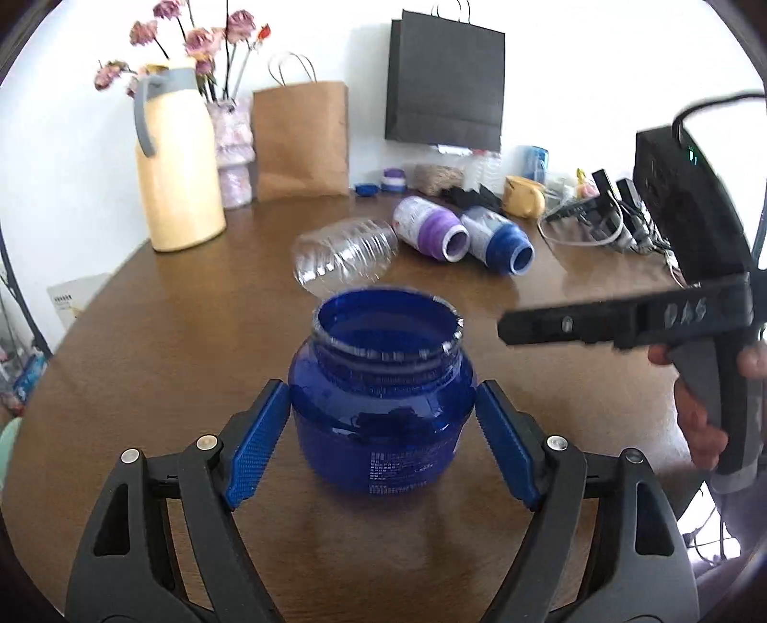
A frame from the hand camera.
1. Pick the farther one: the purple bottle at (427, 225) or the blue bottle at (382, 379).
The purple bottle.
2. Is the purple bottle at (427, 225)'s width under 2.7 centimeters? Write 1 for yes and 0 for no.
0
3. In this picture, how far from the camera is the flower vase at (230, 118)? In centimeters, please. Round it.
Approx. 43 centimeters.
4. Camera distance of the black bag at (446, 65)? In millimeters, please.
Approx. 451 millimeters.
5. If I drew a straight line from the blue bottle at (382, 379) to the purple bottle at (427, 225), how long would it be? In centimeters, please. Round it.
Approx. 26 centimeters.
